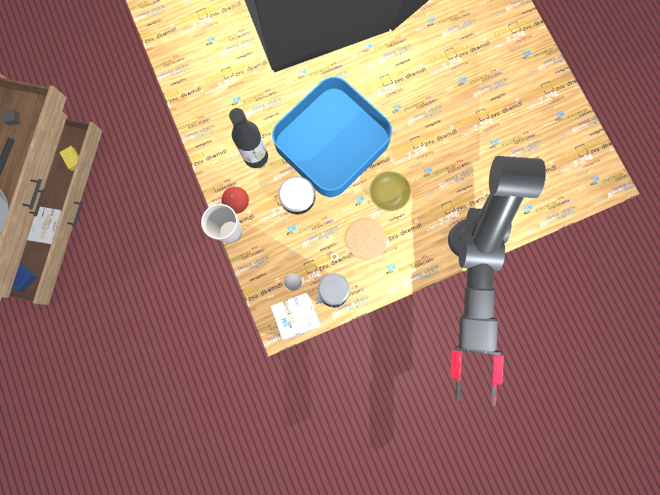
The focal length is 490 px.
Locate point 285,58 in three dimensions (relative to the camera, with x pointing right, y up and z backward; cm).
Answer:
(-10.8, 45.5, -118.2)

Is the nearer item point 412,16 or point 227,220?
point 227,220

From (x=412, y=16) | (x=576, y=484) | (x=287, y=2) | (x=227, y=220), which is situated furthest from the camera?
(x=576, y=484)

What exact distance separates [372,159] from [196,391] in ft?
4.087

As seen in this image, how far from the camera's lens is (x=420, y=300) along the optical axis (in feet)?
6.430

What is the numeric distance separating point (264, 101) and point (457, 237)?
0.571 meters

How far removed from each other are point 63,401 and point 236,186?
53.19 inches

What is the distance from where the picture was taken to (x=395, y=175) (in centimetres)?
115.8

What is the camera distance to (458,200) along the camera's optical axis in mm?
1165

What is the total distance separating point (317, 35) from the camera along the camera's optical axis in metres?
1.144

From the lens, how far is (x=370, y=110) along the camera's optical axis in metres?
1.173

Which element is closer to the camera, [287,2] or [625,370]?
[287,2]

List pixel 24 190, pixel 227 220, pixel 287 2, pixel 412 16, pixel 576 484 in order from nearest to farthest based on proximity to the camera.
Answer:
1. pixel 287 2
2. pixel 227 220
3. pixel 412 16
4. pixel 24 190
5. pixel 576 484

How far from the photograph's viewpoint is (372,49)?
4.044 ft

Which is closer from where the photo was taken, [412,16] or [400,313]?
[412,16]

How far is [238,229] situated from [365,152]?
36.0 cm

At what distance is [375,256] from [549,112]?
555 millimetres

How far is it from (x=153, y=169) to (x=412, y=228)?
1.338 m

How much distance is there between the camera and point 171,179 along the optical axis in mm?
2058

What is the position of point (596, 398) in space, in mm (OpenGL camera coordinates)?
(1025, -582, -1888)

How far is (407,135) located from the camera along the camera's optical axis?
1.194 metres

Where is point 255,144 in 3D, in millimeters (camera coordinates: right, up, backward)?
(-161, 221, -1057)

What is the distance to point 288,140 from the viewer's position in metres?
1.192
